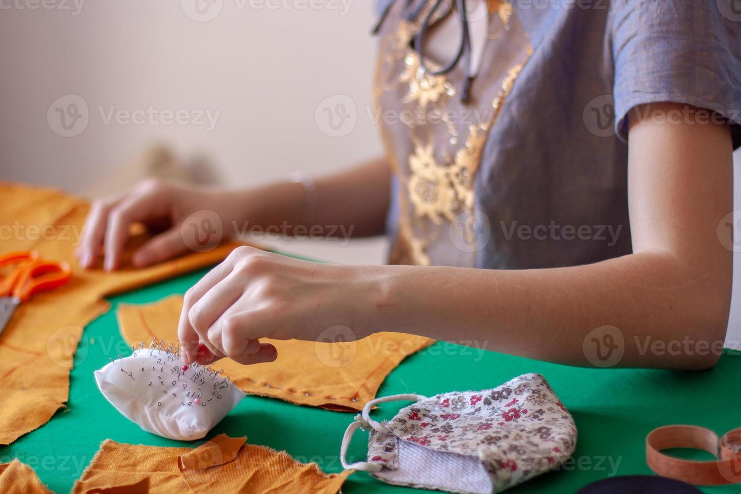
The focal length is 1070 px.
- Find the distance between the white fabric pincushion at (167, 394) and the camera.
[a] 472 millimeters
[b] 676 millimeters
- [b] 676 millimeters
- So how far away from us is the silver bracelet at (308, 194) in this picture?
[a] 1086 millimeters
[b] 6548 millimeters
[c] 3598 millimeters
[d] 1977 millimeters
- [a] 1086 millimeters
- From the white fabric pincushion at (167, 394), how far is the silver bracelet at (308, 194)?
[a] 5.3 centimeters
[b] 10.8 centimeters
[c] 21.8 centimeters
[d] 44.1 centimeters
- [d] 44.1 centimeters
